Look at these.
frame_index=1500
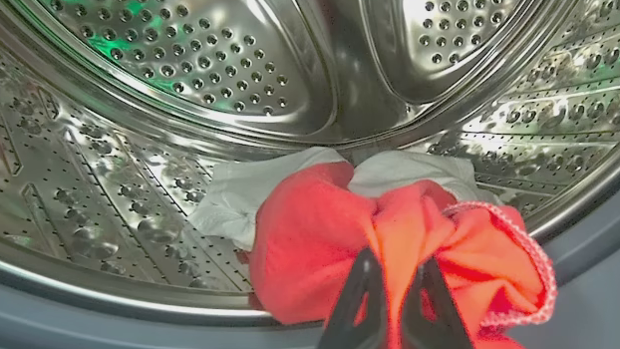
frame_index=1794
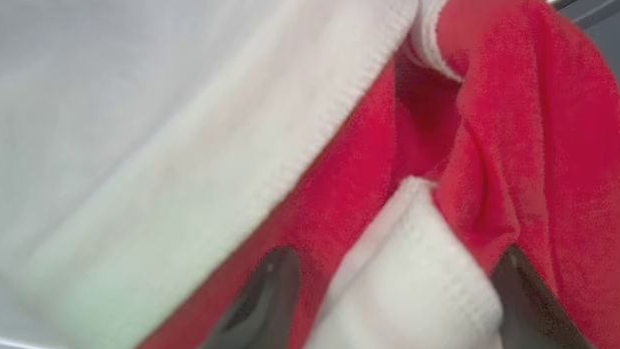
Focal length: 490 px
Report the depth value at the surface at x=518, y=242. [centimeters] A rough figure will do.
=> about 9 centimeters
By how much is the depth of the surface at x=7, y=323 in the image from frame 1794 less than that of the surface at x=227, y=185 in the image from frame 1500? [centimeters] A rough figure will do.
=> 20 centimeters
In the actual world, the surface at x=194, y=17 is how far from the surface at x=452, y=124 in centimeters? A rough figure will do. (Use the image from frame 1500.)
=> about 23 centimeters
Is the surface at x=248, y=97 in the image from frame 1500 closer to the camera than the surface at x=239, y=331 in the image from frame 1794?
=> no
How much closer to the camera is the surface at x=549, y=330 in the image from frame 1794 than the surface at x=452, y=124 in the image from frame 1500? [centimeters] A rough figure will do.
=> 35 centimeters
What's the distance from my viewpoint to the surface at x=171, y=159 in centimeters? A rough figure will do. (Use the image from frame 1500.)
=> about 42 centimeters
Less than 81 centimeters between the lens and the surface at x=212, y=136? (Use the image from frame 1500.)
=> yes
